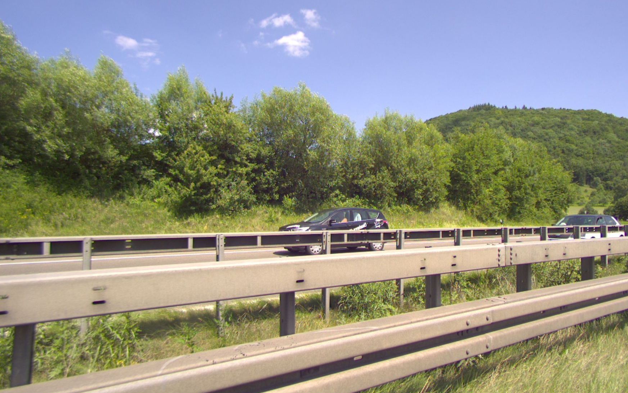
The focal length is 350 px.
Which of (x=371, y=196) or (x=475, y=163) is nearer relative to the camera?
(x=371, y=196)

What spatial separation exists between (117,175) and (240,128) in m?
8.83

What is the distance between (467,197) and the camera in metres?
38.5

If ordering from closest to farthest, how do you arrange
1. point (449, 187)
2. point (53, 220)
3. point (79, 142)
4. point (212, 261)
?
point (212, 261), point (53, 220), point (79, 142), point (449, 187)

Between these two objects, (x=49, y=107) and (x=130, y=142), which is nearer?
(x=49, y=107)

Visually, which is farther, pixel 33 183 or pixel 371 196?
pixel 371 196

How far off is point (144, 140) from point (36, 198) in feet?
23.0

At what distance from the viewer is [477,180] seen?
38156 millimetres

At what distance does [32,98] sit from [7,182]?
4.63 meters

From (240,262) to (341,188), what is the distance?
79.6ft

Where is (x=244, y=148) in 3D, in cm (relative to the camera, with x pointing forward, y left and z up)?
(2586, 504, 335)

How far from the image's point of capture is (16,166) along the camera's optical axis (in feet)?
73.0

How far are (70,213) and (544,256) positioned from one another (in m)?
22.6

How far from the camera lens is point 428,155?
36.0m

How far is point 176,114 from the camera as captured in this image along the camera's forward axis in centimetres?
2425

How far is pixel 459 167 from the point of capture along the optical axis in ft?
142

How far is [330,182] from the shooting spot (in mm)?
28777

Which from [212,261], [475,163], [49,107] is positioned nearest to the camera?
[212,261]

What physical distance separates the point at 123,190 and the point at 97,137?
346 centimetres

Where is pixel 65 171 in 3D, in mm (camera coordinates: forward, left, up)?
(22408, 15491, 1504)

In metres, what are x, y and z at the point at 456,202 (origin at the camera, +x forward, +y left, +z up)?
(38.99, -15.81, -0.59)

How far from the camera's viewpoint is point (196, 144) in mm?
24114

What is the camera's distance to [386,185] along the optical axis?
33739 mm
